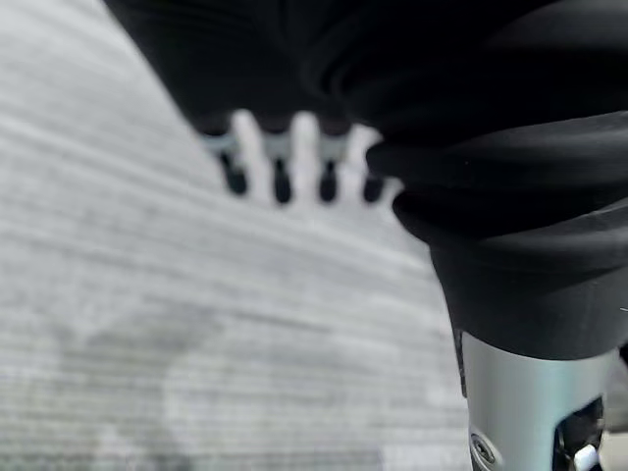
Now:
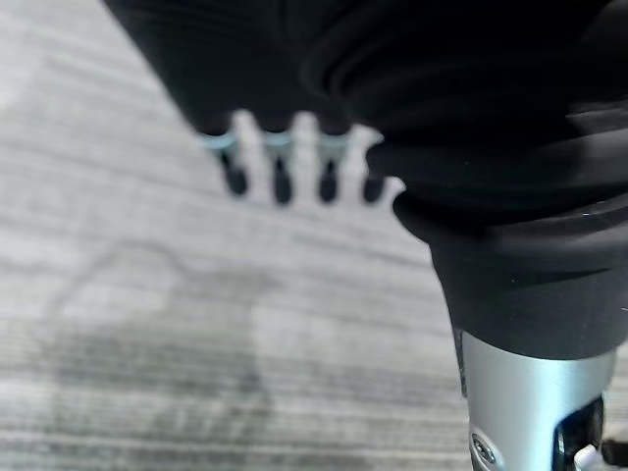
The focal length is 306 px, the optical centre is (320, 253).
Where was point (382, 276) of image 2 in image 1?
[248, 339]
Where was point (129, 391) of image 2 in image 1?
out of view
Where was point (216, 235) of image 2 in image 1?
[30, 296]
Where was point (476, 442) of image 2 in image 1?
on the gripper
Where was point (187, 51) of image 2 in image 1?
on the gripper
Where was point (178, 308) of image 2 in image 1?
out of view
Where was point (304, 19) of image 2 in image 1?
on the gripper
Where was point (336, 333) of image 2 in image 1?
[178, 414]
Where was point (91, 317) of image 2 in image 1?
out of view
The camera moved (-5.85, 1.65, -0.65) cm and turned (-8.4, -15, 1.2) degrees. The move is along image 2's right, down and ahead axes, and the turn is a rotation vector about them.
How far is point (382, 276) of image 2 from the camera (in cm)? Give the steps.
Same point in image 1: (248, 339)
Lens distortion: small
With the camera's turn undone = (248, 339) rotated by (8.4, 15, -1.2) degrees = (332, 291)
Disparity in x = 332 - 382 = -50 px
Pixels from centre = 332 - 320 = 12 px
Depth = (focal length * move right - pixels from centre * move ahead) / disparity = (306 * (-5.85) - 12 * (-0.65)) / (-50) = (-1790.1 - (-7.8)) / (-50) = -1782.3 / (-50) = 35.6 cm
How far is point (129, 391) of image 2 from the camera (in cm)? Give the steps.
Same point in image 1: out of view, so can't triangulate
Depth by eye ~ 22.8 cm
